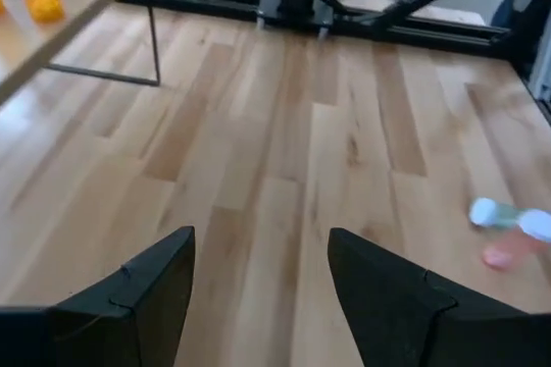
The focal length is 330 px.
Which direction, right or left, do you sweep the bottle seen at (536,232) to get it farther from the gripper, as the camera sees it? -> right
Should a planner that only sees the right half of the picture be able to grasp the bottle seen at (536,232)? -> yes
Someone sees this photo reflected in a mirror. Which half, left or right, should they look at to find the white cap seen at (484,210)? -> left
